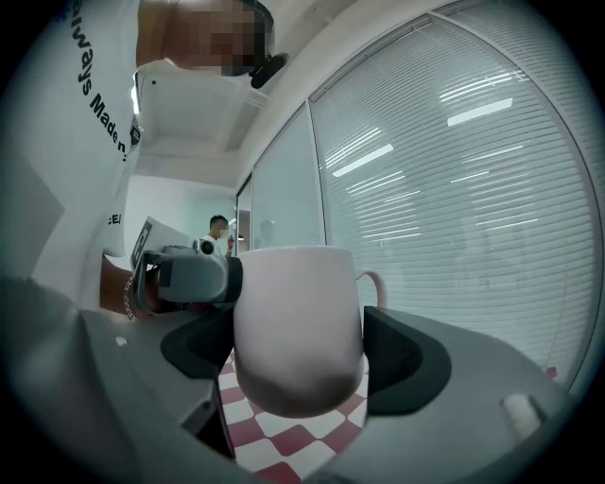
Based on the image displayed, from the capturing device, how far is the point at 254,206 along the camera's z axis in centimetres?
158.7

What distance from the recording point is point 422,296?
36.7cm

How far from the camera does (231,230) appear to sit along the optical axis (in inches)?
94.68

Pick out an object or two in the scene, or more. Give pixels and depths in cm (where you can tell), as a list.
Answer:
- handle (373, 284)
- mug (298, 326): 5.3 cm

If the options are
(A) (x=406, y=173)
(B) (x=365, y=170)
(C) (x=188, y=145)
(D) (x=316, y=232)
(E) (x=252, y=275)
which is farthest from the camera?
(C) (x=188, y=145)

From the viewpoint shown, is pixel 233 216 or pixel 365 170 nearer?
pixel 365 170

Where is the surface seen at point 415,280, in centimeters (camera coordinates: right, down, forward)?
(37.9, 13.5, 39.2)

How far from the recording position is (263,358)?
5.3 cm

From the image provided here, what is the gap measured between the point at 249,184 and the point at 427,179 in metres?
2.251

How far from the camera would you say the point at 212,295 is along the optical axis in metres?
0.060

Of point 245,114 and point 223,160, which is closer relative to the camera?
point 245,114

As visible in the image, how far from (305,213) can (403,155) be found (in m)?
0.572

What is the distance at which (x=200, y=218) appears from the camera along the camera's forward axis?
2.144 m

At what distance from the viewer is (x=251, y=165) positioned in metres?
1.784

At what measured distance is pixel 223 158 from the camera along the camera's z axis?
2496 mm

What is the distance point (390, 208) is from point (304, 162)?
0.641 meters

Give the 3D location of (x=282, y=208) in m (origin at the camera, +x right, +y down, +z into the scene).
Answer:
(-0.144, -0.239, 1.076)

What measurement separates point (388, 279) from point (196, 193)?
2.897 metres
